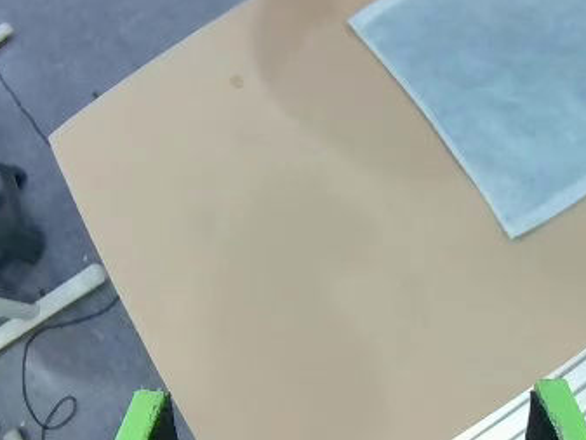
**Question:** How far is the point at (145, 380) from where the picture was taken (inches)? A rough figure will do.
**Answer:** around 65 in

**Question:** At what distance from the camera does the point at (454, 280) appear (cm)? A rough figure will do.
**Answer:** around 67 cm

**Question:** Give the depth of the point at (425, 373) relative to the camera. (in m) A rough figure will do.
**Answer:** around 0.65 m

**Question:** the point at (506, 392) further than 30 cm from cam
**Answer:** yes

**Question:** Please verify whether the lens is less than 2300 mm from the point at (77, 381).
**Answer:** yes

